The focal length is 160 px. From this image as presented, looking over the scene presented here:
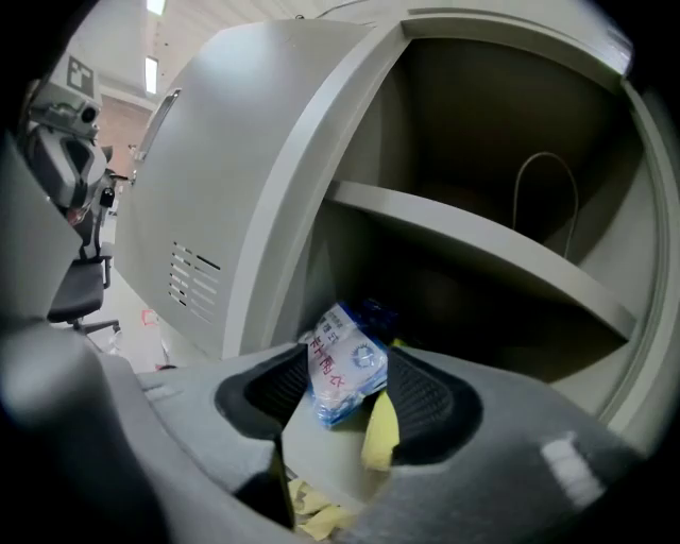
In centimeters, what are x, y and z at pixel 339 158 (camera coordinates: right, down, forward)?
(-0.2, -8.0, 10.3)

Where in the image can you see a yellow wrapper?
(379,430)

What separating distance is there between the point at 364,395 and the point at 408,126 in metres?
0.403

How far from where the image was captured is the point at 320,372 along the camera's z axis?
0.149 m

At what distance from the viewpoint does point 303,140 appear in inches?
3.60

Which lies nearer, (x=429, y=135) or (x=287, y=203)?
(x=287, y=203)

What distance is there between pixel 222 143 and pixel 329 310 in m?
0.211

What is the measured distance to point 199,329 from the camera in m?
0.130

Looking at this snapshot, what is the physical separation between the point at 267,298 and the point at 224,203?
0.088 m

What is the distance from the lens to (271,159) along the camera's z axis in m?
0.110

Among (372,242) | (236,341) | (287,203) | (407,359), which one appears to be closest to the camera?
(407,359)

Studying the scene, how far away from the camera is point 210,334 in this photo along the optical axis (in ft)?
0.439

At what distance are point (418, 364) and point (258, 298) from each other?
111 mm

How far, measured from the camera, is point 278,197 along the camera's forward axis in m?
0.097

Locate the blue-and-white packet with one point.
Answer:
(345, 367)

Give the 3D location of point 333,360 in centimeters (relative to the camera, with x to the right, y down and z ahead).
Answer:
(-1.0, 9.6, 15.5)

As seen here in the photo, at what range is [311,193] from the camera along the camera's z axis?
0.104 m

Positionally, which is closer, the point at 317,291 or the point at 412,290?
the point at 317,291

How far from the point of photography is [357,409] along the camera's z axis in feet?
0.456

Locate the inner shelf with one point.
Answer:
(468, 250)
